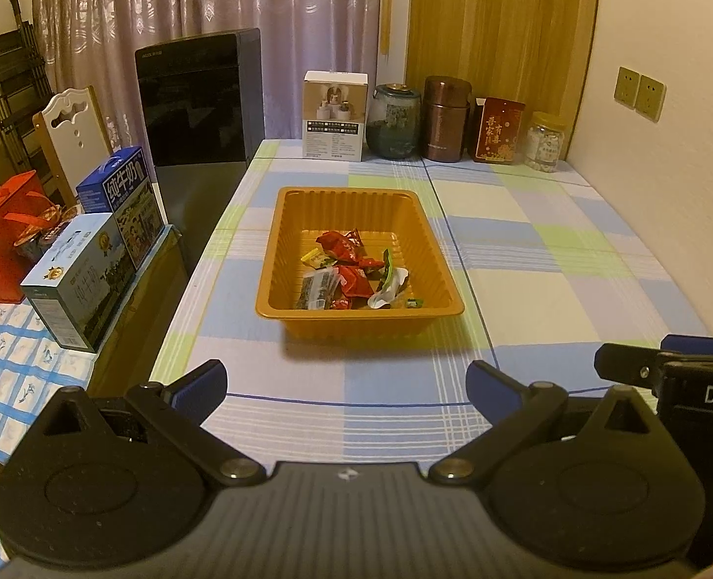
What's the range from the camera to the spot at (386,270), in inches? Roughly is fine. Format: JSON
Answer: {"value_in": 19}
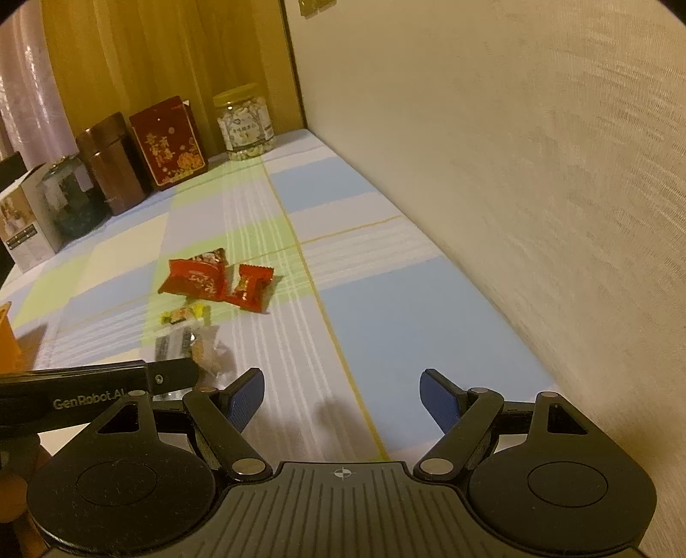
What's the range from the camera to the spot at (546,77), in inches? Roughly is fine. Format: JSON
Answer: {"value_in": 4}
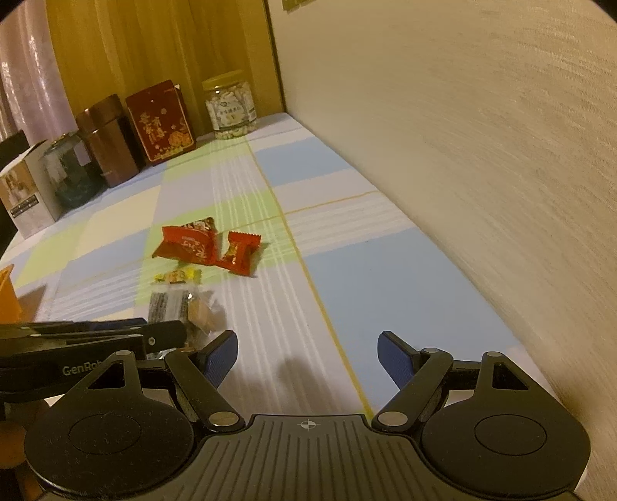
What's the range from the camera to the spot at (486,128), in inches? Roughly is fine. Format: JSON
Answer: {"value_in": 6}
